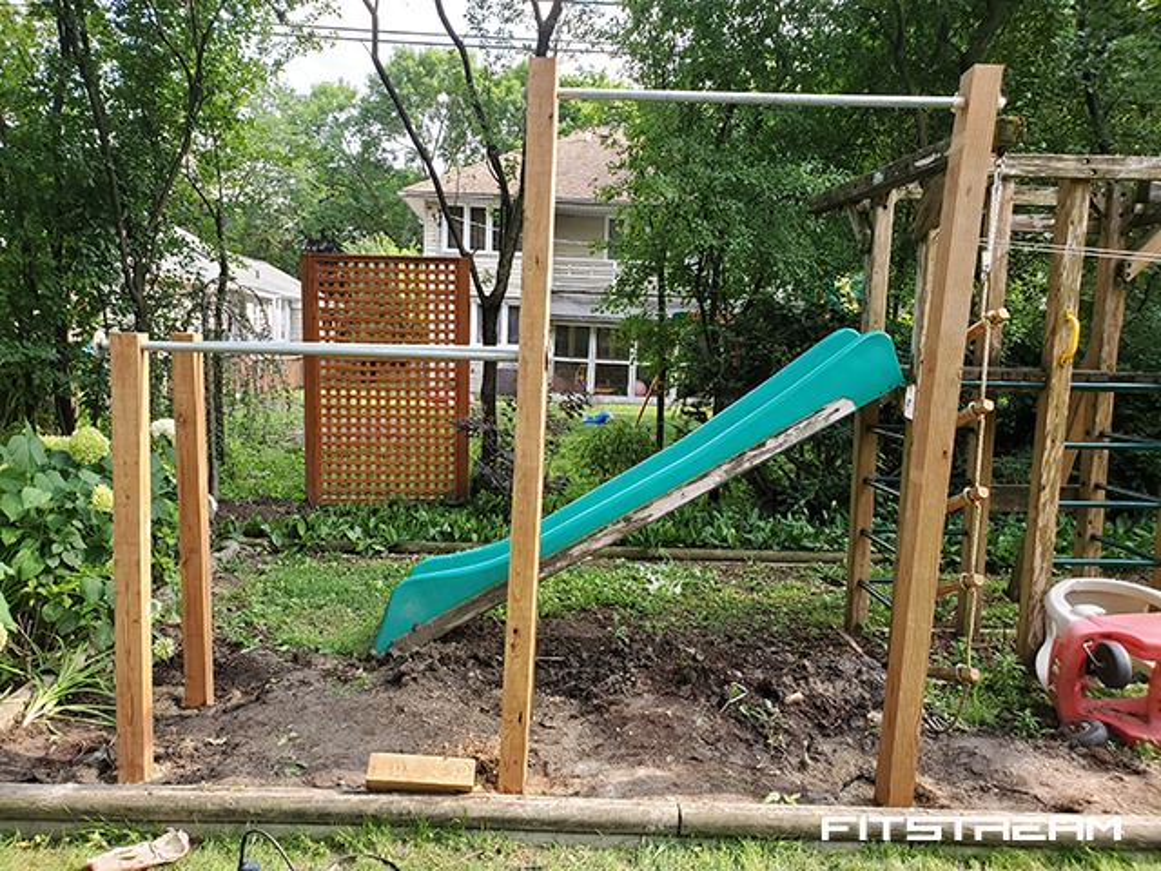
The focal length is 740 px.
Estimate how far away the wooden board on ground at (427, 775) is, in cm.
206.4
